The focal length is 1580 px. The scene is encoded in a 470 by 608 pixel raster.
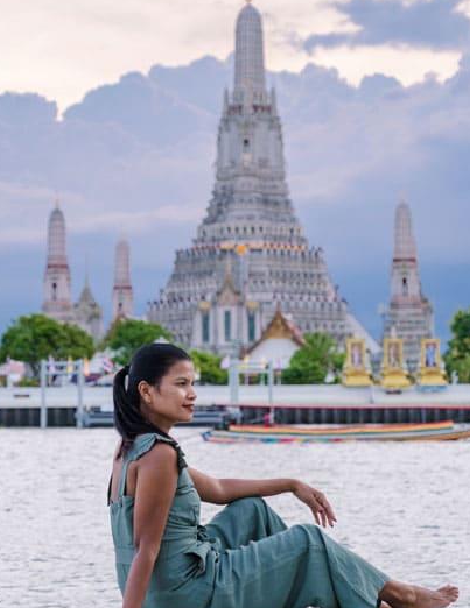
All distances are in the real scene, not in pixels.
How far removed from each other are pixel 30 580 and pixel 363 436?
32.3 metres

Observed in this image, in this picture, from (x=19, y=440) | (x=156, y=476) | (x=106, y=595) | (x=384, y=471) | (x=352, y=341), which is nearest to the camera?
(x=156, y=476)

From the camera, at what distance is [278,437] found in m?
43.7

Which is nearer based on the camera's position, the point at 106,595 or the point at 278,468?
the point at 106,595

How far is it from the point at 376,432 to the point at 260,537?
37.2 m

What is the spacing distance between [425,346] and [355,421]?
9.49 m

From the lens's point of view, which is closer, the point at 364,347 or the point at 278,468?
the point at 278,468

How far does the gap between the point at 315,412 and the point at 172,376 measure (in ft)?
199

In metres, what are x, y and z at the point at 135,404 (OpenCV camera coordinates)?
(-0.41, 0.42, 6.59)

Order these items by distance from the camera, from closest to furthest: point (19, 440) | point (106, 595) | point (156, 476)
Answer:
point (156, 476)
point (106, 595)
point (19, 440)

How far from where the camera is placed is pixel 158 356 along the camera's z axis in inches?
258

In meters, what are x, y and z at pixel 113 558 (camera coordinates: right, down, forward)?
(-1.02, 2.15, 13.29)

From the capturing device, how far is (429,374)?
74.6m

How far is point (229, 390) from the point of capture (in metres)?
69.4

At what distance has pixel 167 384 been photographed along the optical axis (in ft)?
21.4

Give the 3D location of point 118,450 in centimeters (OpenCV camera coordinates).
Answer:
(-49, 61, 656)

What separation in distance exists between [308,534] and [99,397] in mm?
60173

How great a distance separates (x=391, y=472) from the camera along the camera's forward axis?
2999 centimetres

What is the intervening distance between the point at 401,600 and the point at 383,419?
2384 inches

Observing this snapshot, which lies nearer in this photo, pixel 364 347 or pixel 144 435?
pixel 144 435

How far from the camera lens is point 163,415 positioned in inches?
257

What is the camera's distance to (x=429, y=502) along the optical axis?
21.1m

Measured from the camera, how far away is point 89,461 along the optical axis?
1360 inches
